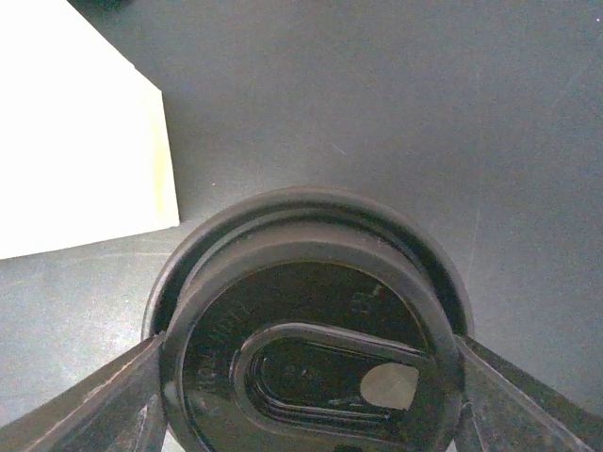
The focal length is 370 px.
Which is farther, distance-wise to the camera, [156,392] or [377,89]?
[377,89]

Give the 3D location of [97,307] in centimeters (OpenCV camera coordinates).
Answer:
(-15.6, 6.3, 28.5)

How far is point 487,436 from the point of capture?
77 mm

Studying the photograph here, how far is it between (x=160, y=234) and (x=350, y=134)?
16.3 centimetres

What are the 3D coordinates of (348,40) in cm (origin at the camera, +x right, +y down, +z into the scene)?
(3.8, -14.2, 27.9)

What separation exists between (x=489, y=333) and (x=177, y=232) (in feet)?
0.786

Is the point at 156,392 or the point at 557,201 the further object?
the point at 557,201

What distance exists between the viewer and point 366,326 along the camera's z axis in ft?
0.288

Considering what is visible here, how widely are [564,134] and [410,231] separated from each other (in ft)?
0.791

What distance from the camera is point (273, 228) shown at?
0.294 ft

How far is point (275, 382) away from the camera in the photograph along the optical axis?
3.68 inches

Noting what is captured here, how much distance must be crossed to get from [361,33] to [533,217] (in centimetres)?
18.5

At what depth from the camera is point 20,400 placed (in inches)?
11.30

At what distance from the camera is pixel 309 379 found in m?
0.093

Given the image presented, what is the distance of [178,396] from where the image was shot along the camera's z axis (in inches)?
3.49

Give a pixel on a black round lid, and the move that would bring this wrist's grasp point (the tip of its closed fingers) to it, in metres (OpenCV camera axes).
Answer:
[311, 330], offset (0.000, -0.009, -0.010)

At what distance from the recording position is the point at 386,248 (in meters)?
0.088
